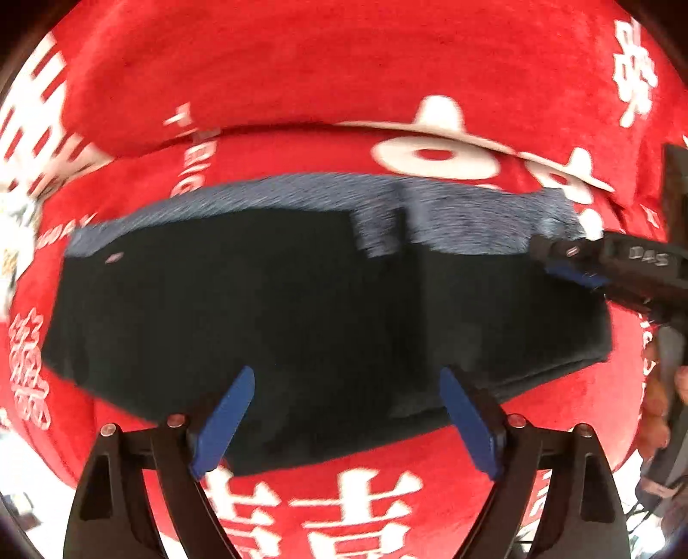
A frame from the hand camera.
point column 157, row 288 depth from viewpoint - 18.6 cm
point column 386, row 184 or point column 197, row 369 farther away - Point column 386, row 184
point column 509, row 198 distance to camera - 19.8 cm
measured distance point column 197, row 369 to point column 157, row 288 - 8.0 cm
camera depth of point column 256, row 213 - 19.6 cm
estimated depth of point column 172, row 327 - 17.9 cm
point column 375, row 319 distance from viewpoint - 17.9 cm
